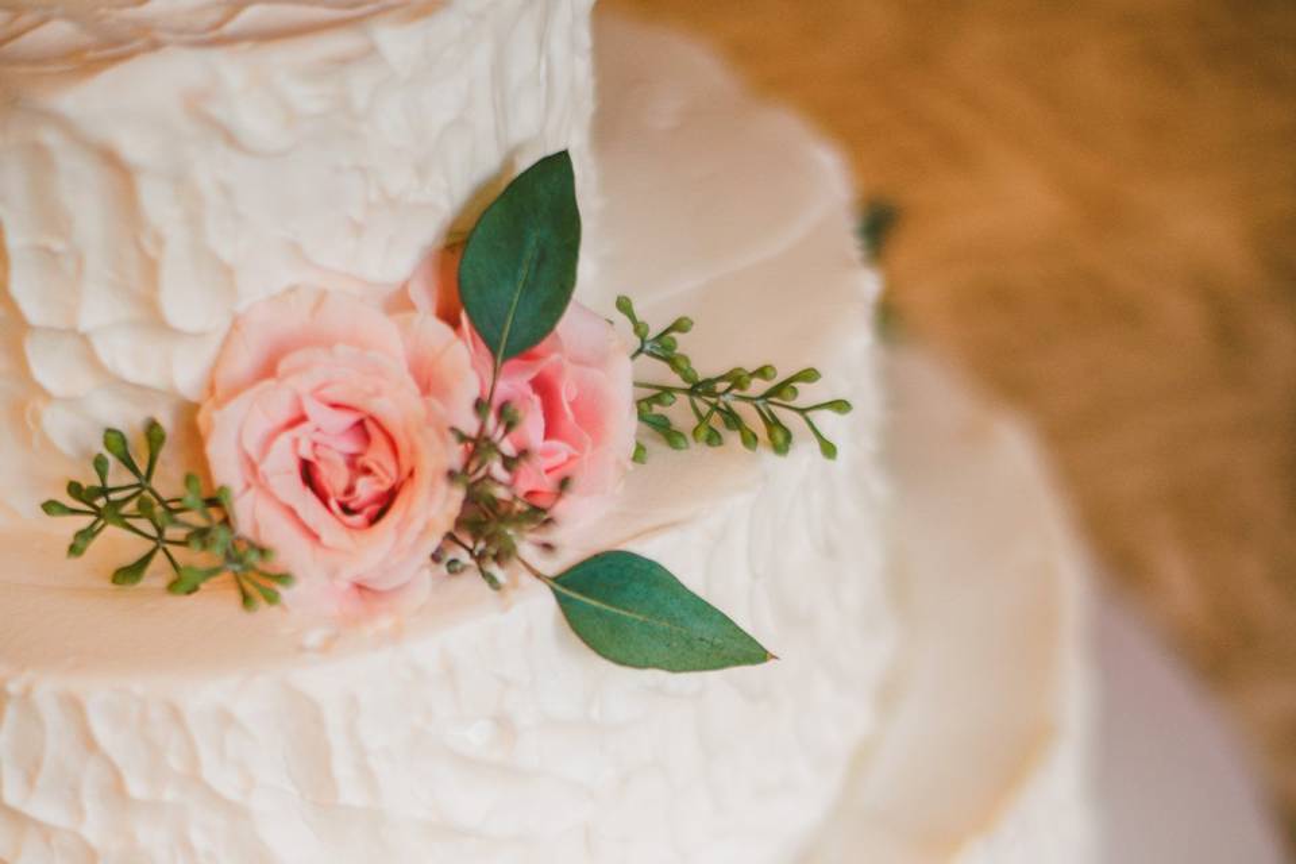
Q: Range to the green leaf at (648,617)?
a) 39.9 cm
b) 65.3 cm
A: a)
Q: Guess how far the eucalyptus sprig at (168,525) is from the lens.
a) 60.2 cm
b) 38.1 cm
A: b)
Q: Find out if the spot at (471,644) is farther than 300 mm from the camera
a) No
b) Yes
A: b)
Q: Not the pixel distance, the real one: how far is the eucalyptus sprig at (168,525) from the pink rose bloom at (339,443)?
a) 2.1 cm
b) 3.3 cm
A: b)
